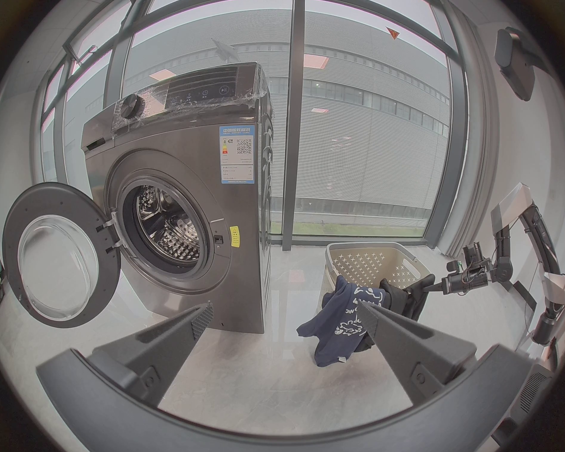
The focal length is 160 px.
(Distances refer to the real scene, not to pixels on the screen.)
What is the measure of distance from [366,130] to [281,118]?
0.59 metres

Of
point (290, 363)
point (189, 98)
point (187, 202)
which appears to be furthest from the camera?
point (290, 363)

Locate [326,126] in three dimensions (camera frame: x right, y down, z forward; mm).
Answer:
(289, -653, 887)

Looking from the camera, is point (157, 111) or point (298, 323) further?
point (298, 323)

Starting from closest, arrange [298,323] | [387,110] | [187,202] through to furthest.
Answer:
[187,202]
[298,323]
[387,110]

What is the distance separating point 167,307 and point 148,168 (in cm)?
54.4

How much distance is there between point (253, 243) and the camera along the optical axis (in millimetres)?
351

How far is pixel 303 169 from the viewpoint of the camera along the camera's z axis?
1023 millimetres

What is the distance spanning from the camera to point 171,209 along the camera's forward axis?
64.1 cm

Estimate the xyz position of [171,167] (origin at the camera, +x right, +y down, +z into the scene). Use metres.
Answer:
(-0.244, -0.129, 0.282)

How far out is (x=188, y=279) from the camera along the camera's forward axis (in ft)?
1.37

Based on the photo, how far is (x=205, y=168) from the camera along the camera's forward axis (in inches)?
10.91

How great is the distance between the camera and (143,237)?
17.01 inches

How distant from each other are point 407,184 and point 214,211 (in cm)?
144.8

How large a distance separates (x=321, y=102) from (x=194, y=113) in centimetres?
92.6

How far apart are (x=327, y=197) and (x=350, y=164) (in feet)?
0.96

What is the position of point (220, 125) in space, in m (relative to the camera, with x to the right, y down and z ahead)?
(-0.114, -0.185, 0.241)

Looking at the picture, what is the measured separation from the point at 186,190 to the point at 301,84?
846 millimetres

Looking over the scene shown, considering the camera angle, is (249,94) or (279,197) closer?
(249,94)

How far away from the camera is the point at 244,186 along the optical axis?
11.61 inches

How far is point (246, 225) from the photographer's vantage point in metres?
0.33

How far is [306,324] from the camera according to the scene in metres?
0.46

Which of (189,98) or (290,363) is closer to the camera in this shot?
(189,98)
